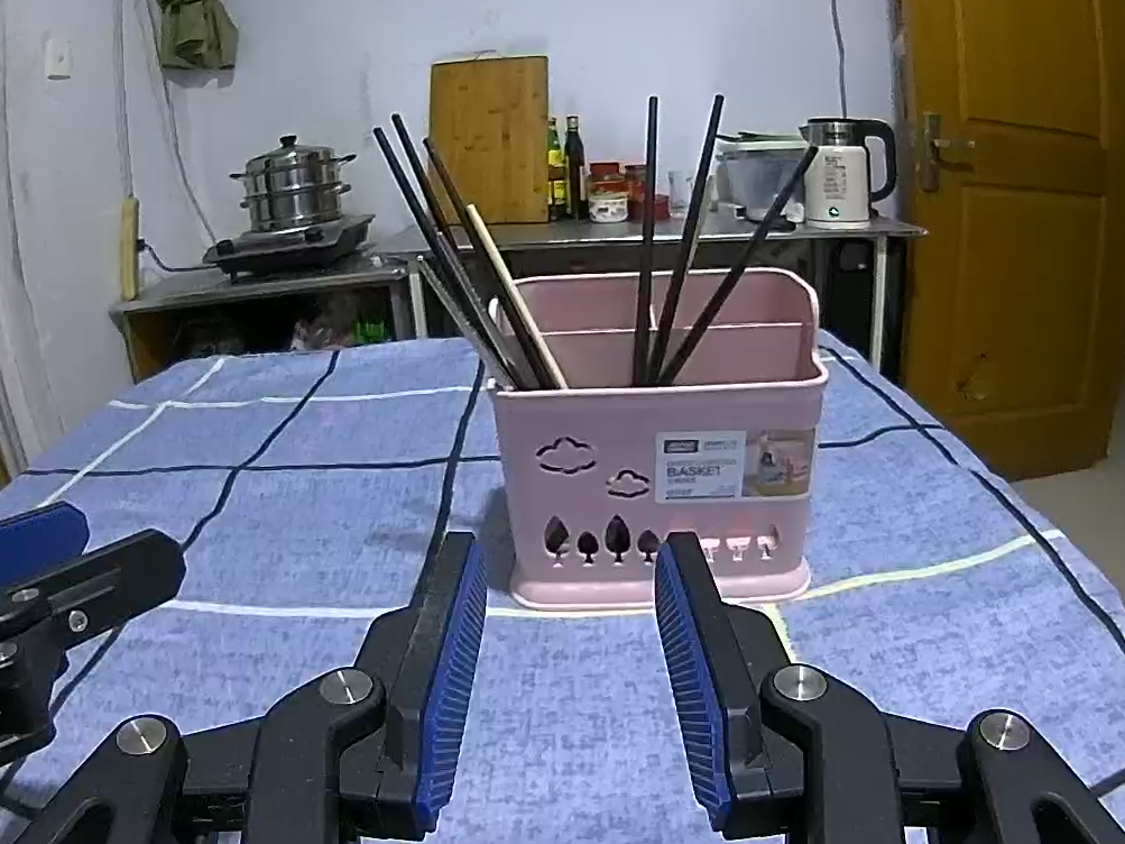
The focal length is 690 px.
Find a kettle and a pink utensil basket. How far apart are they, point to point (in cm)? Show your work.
Kettle: pixel (840, 198), depth ≈ 131.8 cm
Pink utensil basket: pixel (604, 461), depth ≈ 29.3 cm
Offset in the image plane ≈ 69.7 cm
Depth offset = 131.8 - 29.3 = 102.5 cm
Distance = √(offset in the image plane² + depth offset²) = √(69.7² + 102.5²) = 124.0 cm
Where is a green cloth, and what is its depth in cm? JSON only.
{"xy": [199, 36], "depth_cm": 150.0}
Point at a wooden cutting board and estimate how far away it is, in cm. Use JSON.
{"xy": [486, 122], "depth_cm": 165.9}
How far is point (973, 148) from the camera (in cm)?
135.1
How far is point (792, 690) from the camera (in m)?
0.076
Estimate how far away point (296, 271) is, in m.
1.390
